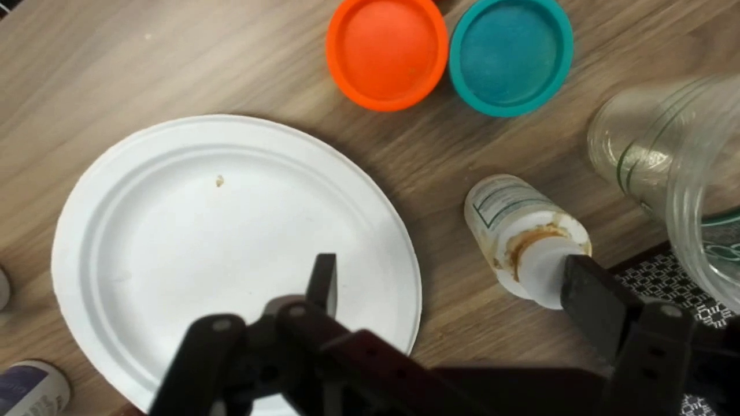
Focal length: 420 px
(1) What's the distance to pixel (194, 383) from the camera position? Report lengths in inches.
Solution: 3.4 inches
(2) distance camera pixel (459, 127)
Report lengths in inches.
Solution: 9.4 inches
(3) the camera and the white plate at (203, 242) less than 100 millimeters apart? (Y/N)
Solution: N
